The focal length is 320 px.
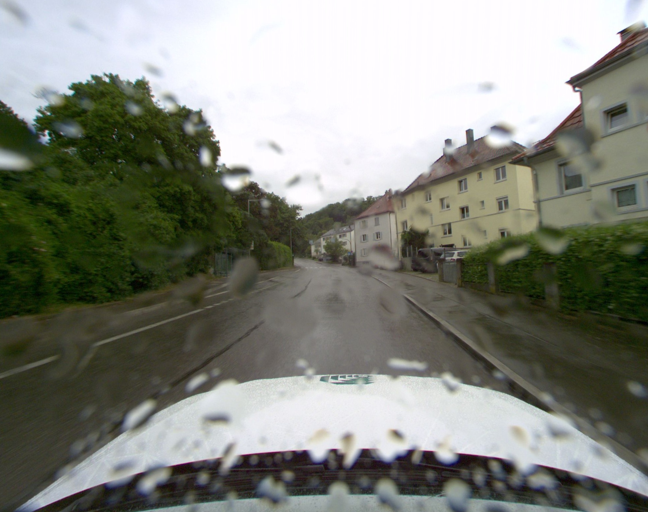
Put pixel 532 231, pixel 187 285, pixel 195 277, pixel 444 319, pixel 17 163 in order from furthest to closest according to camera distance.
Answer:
pixel 195 277
pixel 187 285
pixel 17 163
pixel 532 231
pixel 444 319

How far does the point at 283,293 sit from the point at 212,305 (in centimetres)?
368

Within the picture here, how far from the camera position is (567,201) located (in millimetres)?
12205

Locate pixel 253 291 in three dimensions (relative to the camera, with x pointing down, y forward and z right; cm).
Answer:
(166, 1554, -326)

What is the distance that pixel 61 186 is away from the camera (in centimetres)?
1034

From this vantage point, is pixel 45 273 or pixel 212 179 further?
pixel 212 179

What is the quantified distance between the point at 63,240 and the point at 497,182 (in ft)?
99.4

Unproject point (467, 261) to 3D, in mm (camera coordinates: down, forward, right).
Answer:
(237, 13054, 5986)

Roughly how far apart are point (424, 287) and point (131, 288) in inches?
455

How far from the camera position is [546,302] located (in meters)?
7.27

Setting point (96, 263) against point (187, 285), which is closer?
point (96, 263)

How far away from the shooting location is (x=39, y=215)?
9912mm

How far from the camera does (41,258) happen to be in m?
8.05

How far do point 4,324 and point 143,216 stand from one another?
646cm

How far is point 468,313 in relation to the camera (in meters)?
7.24

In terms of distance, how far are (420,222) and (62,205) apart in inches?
1178

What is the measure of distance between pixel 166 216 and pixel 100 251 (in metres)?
3.62

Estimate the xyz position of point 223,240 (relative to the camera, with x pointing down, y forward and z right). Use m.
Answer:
(-0.90, 19.73, -5.93)

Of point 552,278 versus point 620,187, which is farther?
point 620,187

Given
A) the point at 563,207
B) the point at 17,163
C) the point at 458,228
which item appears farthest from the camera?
the point at 458,228

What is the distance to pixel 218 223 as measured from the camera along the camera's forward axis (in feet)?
63.9

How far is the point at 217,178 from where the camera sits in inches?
741

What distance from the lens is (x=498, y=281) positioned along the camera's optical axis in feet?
32.7
